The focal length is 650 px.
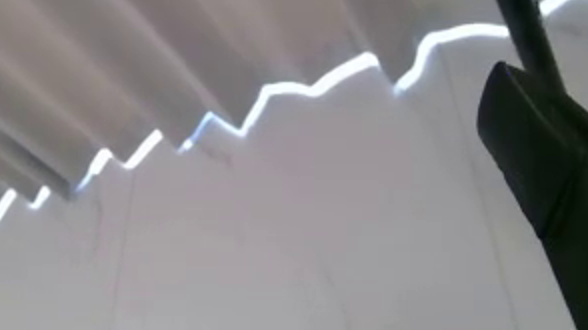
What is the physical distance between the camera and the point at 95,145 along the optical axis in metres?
1.606

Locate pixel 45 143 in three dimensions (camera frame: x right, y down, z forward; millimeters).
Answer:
(-619, -52, 1548)

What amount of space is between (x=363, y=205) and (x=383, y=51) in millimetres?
330

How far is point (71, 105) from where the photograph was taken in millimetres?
1468

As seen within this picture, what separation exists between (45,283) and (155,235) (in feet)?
1.068

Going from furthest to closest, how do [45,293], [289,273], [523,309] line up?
1. [45,293]
2. [289,273]
3. [523,309]

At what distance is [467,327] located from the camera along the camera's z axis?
109.3 cm

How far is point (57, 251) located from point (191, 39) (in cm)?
65.7

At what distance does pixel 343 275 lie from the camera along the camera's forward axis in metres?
1.227

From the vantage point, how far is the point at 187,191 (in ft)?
4.937

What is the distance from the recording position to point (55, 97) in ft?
4.716

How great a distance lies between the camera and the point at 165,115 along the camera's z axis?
1.506m

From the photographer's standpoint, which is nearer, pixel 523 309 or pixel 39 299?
pixel 523 309

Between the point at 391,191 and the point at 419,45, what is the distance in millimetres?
339

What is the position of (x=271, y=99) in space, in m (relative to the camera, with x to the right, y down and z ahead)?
(-0.058, -0.157, 1.541)

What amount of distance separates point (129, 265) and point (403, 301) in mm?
629

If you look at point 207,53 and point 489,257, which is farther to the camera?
point 207,53

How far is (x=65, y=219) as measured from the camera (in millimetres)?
1643

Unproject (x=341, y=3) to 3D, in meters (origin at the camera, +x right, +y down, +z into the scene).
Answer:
(0.091, -0.327, 1.319)

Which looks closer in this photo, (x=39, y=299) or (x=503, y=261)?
(x=503, y=261)

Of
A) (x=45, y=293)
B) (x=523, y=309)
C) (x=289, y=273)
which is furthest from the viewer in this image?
(x=45, y=293)

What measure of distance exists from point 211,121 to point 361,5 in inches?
18.56

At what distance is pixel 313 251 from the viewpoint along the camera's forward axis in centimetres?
127.7
